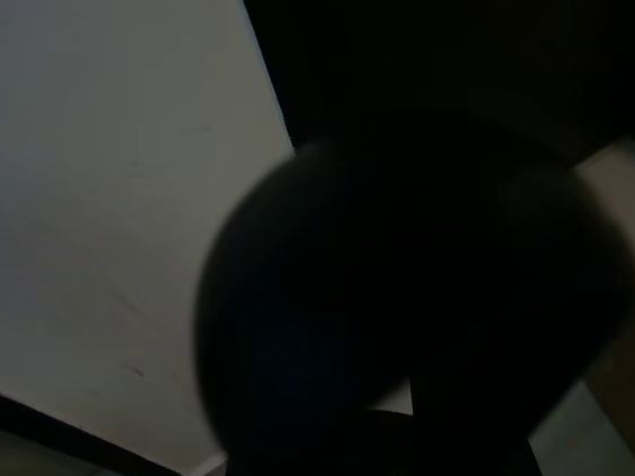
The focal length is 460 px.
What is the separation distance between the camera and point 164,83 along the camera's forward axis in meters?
0.310

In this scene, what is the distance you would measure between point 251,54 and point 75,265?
0.218 meters

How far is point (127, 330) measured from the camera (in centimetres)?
44.1

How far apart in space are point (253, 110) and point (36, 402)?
0.355 m

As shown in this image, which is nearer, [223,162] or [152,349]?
[223,162]

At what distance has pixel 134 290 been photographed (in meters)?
0.414

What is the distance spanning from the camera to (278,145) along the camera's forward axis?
1.269ft

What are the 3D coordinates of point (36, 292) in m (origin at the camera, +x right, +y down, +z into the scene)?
(-0.227, 0.044, 0.367)

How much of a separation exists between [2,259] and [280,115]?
23.5cm

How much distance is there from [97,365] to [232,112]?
0.291 m

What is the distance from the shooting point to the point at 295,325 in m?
0.167

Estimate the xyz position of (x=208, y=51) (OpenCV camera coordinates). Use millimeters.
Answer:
(-74, -126, 310)

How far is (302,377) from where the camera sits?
0.141 meters

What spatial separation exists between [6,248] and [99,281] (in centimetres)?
7.7

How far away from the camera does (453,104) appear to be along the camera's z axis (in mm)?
657

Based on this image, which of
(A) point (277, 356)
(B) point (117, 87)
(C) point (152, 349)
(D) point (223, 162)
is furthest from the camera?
(C) point (152, 349)

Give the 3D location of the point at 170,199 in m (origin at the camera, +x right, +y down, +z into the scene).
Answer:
(-0.120, -0.031, 0.370)

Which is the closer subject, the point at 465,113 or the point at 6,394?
the point at 6,394

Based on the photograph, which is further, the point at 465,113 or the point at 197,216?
the point at 465,113

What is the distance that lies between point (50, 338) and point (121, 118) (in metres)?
0.221

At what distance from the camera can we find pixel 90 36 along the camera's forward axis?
273 mm

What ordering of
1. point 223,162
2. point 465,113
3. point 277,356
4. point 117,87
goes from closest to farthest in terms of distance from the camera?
1. point 277,356
2. point 117,87
3. point 223,162
4. point 465,113

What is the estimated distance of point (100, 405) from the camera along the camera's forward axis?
49.0cm
